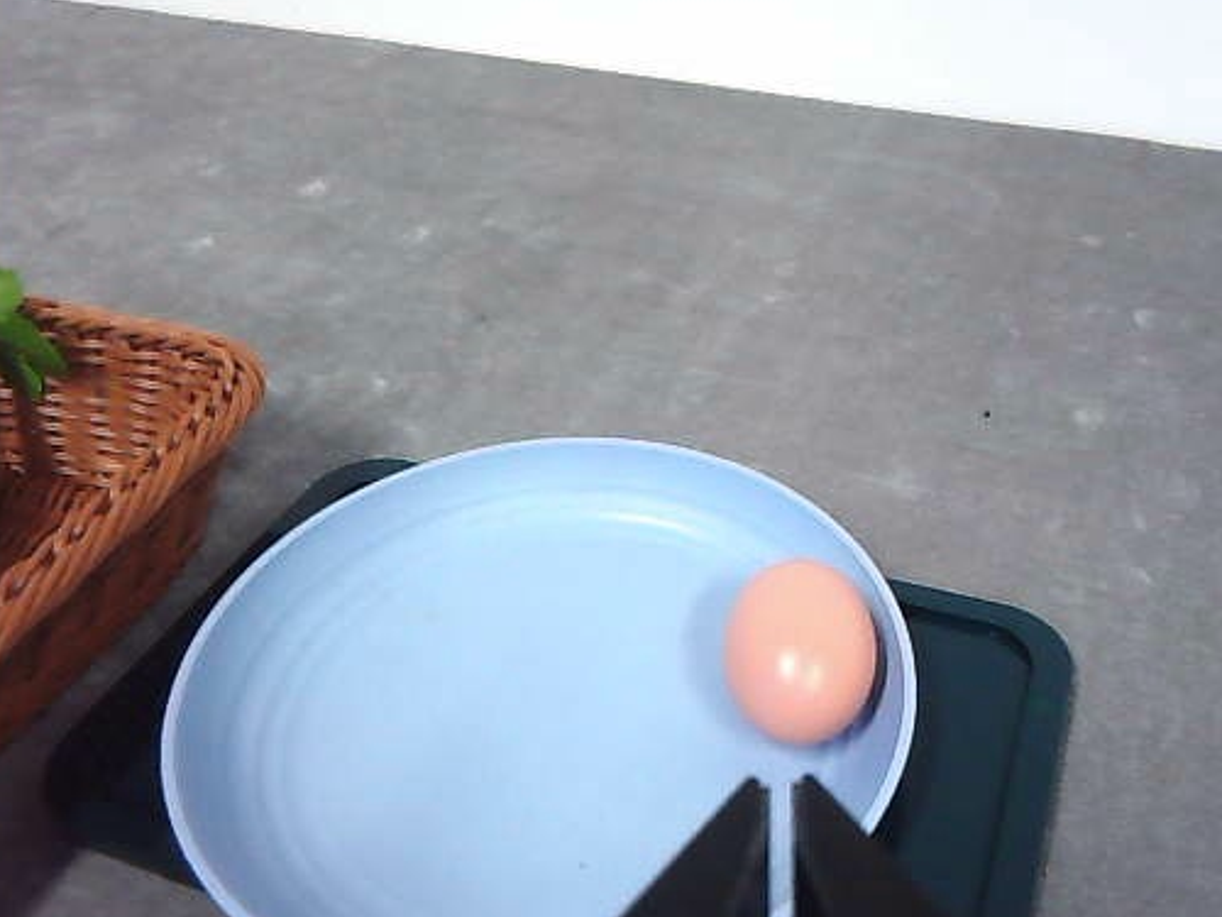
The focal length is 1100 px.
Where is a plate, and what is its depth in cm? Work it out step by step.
Location: (453, 720)
Endpoints: (196, 870), (851, 540)
Apparent size = sqrt((851 - 196)^2 + (870 - 540)^2) = 733 px
Physical size: about 19.4 cm
Distance from the camera = focal length * physical size / apparent size = 1100 * 19.4 / 733 = 29.1 cm
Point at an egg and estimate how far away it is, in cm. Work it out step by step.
Location: (800, 646)
Endpoints: (800, 561), (800, 744)
Apparent size = 744 - 561 = 183 px
Physical size: about 5.2 cm
Distance from the camera = focal length * physical size / apparent size = 1100 * 5.2 / 183 = 31.3 cm
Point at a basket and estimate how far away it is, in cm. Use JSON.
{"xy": [89, 546], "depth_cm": 29.8}
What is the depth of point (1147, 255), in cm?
54.3
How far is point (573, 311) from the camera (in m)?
0.498
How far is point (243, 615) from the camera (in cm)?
31.8
